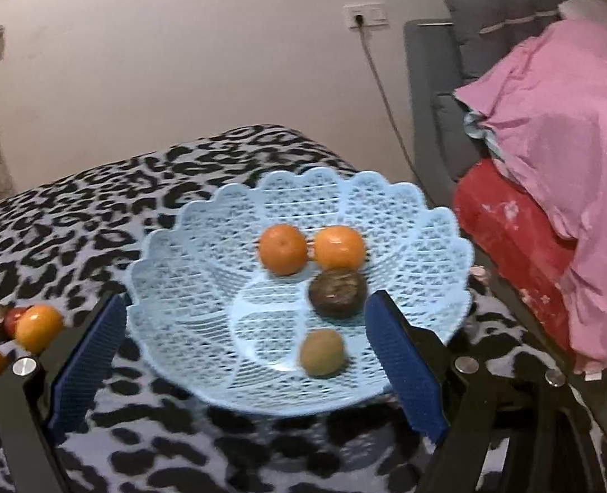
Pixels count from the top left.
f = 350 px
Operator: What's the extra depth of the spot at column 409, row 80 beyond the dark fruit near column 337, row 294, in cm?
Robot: 102.5 cm
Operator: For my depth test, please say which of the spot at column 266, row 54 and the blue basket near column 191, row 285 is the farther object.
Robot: the spot at column 266, row 54
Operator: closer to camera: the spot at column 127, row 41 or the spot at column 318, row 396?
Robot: the spot at column 318, row 396
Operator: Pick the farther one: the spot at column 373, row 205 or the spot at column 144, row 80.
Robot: the spot at column 144, row 80
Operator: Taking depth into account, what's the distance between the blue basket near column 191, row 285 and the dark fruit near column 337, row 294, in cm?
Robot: 10.6 cm
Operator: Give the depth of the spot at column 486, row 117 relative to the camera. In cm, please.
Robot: 100.2 cm
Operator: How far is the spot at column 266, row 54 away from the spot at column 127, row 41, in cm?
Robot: 49.5 cm
